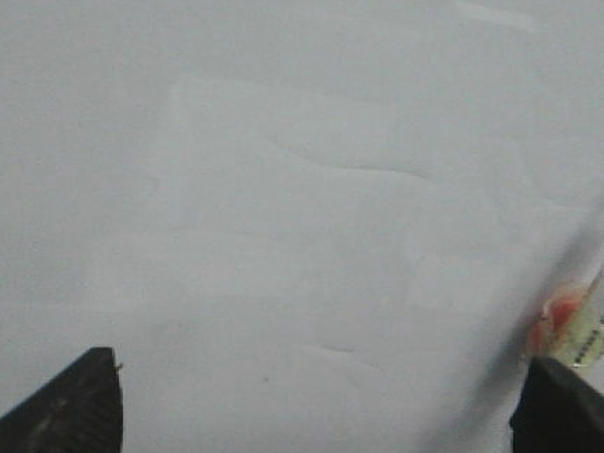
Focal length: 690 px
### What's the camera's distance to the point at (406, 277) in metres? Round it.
0.23

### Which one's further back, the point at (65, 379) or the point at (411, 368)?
point at (411, 368)

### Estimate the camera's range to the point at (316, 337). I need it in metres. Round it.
0.24

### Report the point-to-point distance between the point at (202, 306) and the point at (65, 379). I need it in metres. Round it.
0.12

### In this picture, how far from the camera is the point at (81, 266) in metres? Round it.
0.20

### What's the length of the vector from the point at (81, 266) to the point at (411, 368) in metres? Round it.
0.12

